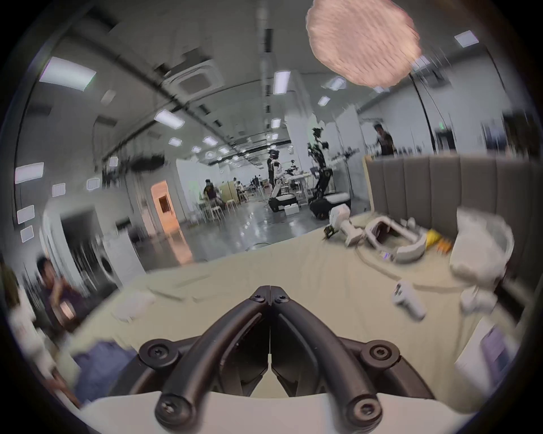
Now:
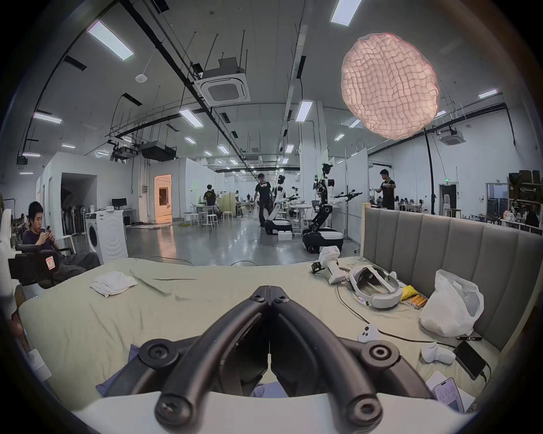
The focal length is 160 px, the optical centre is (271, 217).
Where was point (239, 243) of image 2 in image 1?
[250, 228]
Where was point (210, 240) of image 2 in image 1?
[221, 233]
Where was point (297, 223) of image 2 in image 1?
[300, 194]
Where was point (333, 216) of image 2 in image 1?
[335, 179]
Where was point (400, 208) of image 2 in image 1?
[401, 159]
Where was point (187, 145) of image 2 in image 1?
[174, 147]
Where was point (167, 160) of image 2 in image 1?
[157, 168]
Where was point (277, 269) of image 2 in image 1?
[291, 243]
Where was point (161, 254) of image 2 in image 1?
[178, 260]
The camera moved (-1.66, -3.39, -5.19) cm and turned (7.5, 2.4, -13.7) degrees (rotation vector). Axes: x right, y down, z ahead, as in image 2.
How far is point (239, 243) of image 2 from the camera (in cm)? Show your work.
Same point in image 1: (250, 228)
Lens distortion: small
Corrected for the turn = (250, 228) rotated by (-7.5, -2.4, 13.7) degrees = (238, 243)
Shift in x = 238 - 239 = -1 px, too small to triangulate
Depth ≈ 329.9 cm
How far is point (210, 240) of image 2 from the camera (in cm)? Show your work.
Same point in image 1: (221, 233)
Lens distortion: small
Corrected for the turn = (221, 233) rotated by (-7.5, -2.4, 13.7) degrees = (208, 241)
Shift in x = 208 - 210 = -2 px, too small to triangulate
Depth ≈ 351.0 cm
